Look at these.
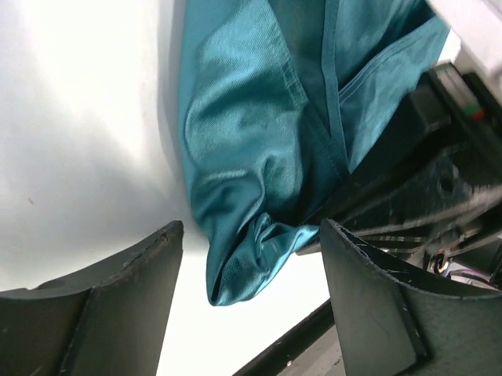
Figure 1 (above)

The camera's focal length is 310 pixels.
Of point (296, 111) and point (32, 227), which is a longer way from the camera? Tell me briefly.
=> Point (296, 111) is more distant.
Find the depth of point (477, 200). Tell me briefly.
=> Around 12.3 centimeters.
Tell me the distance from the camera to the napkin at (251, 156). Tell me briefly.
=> Depth: 15.8 centimeters.
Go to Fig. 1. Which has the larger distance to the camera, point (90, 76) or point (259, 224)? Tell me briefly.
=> Point (259, 224) lies farther out.
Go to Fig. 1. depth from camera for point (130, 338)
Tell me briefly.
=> The camera is 8.8 centimeters from point (130, 338).
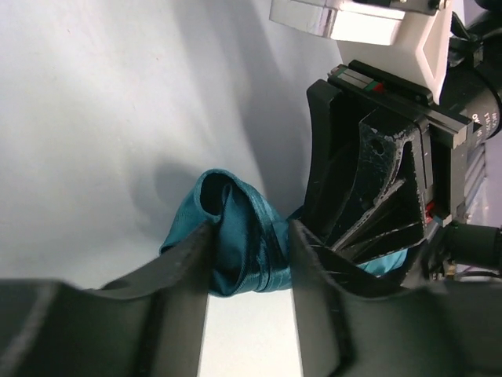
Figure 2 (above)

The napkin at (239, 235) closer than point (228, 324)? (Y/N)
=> Y
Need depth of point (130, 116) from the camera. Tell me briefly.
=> Somewhere near 14.4 centimeters.
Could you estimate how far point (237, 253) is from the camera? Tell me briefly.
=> Maybe 14.0 centimeters.
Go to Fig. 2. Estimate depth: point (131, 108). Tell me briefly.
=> Around 14.4 centimeters.
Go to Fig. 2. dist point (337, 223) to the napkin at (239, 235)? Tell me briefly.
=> Around 6.9 centimeters, point to point.
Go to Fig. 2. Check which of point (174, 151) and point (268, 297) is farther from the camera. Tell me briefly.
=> Point (268, 297), by depth.
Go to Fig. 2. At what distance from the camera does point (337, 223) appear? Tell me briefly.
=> 18.0 centimeters or so.
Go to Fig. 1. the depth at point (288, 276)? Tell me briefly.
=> I'd estimate 22.4 centimeters.
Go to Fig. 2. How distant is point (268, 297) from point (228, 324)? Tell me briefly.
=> It comes to 3.7 centimeters.
